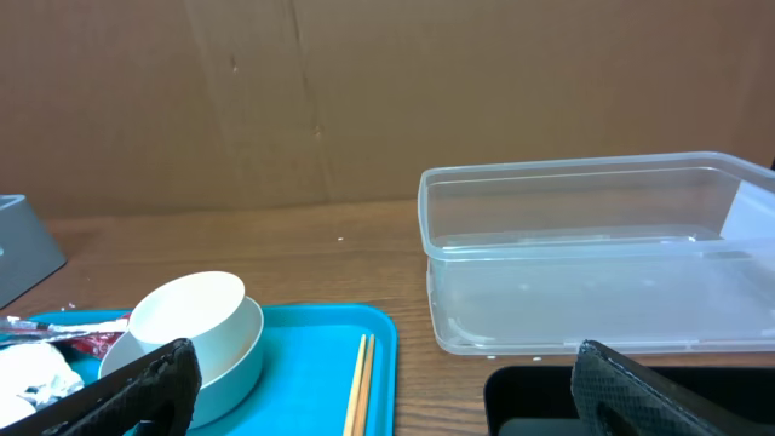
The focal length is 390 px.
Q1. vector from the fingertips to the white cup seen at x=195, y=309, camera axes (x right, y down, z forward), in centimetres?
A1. -13.8, 3.3, 19.2

